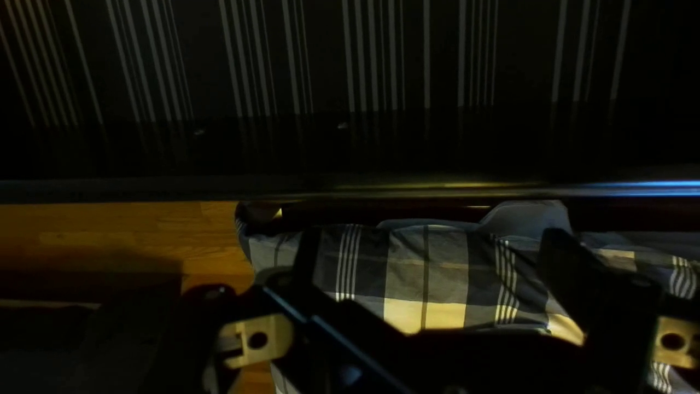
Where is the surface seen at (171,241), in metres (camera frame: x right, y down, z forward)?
(-0.685, 0.161, 1.514)

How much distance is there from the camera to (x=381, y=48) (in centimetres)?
30.0

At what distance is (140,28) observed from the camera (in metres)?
0.324

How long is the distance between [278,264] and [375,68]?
0.627m

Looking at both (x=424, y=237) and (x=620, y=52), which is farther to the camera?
(x=424, y=237)

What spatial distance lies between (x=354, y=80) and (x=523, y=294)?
0.625 metres

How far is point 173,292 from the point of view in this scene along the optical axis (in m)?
1.432

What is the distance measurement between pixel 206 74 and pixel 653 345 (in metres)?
0.331

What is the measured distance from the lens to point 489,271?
782mm

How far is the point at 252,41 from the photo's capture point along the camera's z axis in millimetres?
313

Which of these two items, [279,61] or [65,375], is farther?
[65,375]

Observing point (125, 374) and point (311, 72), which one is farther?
point (125, 374)

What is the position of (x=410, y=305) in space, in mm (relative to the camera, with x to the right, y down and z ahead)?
(112, 210, 785)

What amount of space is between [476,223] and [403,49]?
64.0cm

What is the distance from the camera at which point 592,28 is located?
0.273 metres

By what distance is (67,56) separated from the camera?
1.118ft

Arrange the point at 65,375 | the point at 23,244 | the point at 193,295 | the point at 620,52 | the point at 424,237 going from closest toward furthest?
the point at 193,295
the point at 620,52
the point at 424,237
the point at 65,375
the point at 23,244

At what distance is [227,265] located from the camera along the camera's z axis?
1.506 meters

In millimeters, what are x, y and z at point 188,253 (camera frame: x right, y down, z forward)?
(-622, 209, 1518)

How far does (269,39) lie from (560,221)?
0.747m

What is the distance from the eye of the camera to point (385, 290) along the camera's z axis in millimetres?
790

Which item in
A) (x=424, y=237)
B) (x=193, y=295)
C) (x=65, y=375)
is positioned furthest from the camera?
(x=65, y=375)

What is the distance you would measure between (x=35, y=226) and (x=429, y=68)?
187.3 cm
